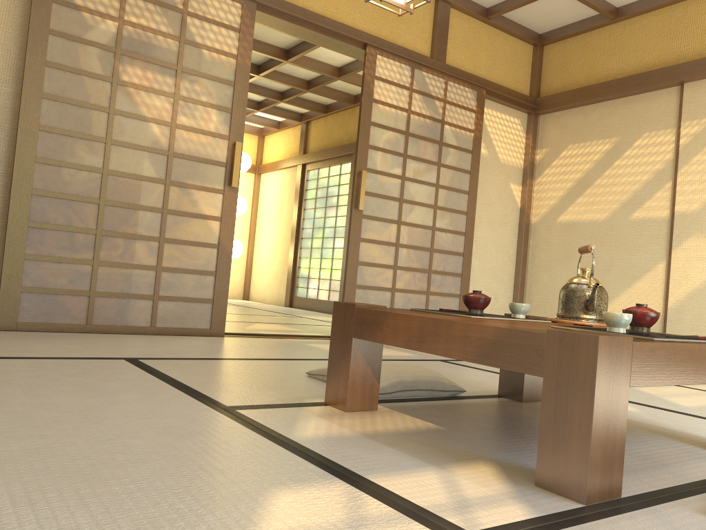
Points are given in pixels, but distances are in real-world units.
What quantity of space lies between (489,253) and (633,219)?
1247 mm

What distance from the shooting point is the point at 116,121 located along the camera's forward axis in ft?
11.9

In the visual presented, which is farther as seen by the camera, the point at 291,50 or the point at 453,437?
the point at 291,50

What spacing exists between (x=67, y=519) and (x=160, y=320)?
295 centimetres

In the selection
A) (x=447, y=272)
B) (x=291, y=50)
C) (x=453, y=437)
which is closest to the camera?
(x=453, y=437)

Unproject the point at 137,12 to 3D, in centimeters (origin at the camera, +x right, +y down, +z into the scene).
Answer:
(-130, -152, 369)

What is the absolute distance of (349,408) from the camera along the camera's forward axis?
198cm

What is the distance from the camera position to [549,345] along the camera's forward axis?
53.7 inches

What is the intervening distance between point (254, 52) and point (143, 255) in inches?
151

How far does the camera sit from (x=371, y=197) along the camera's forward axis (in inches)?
186

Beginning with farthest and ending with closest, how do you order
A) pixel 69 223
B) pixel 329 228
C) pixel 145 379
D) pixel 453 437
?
pixel 329 228 → pixel 69 223 → pixel 145 379 → pixel 453 437

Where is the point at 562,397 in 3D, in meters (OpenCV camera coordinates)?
(0.45, 0.29, 1.32)

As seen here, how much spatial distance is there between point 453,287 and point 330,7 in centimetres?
245

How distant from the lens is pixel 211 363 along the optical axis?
9.10 ft

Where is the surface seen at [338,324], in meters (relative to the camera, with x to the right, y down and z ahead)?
(-0.05, 0.20, 2.05)

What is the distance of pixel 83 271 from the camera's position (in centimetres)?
355

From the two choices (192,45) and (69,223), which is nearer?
(69,223)

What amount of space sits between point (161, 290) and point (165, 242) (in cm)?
30

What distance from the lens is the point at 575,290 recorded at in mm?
2205

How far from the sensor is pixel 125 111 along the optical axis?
3.66 m

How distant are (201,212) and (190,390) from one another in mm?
2046

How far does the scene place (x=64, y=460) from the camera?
1.24 meters

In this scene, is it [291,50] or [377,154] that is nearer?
[377,154]
